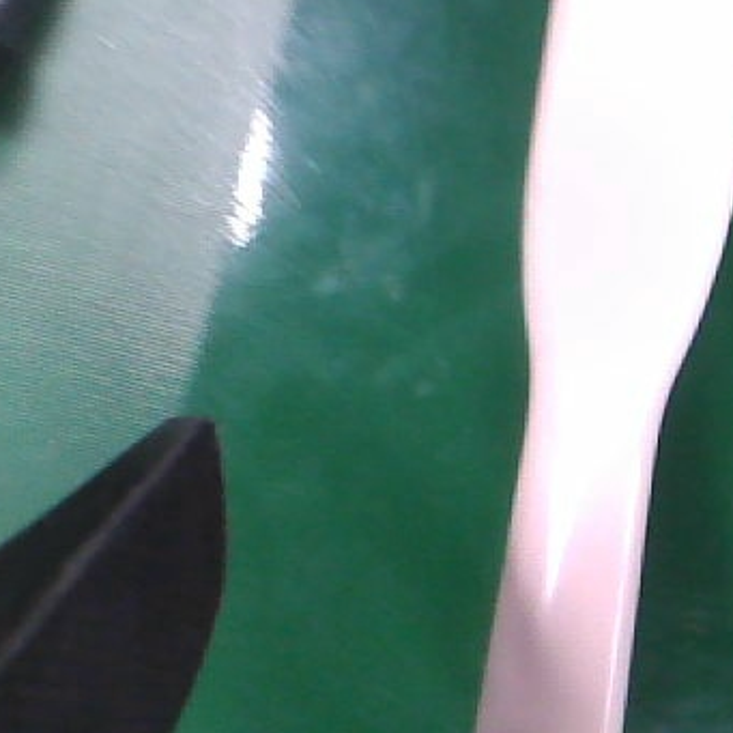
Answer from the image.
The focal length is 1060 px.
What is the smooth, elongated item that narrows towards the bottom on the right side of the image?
It is a white object that resembles a plastic utensil or its handle.
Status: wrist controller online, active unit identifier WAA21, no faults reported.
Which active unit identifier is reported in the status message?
WAA21.
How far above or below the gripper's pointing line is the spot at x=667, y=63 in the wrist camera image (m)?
up by 0.028 metres
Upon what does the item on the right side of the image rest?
A shiny green surface.
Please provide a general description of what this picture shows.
The picture shows a close view of a long, pale, smooth object on a shiny green surface, with a dark, pointed gripper finger at the lower left.
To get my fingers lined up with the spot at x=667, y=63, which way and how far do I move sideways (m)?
right by 0.027 metres
